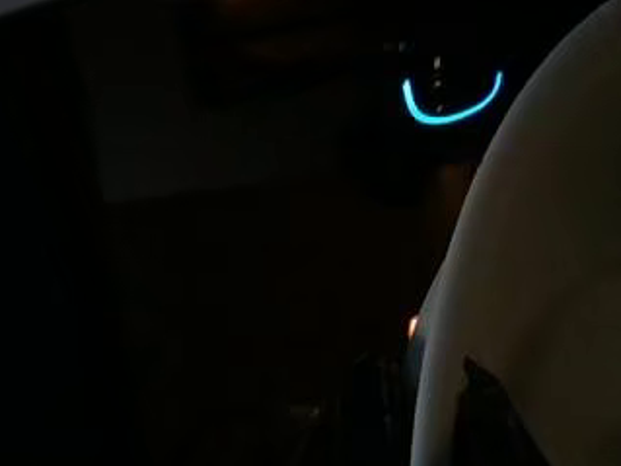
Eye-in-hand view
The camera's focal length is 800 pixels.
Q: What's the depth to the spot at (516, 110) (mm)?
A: about 91 mm
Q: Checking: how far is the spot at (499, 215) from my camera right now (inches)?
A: about 3.5 in
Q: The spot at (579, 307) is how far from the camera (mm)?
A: about 132 mm
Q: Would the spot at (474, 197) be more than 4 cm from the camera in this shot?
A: yes
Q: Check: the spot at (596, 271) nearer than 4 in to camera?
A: no
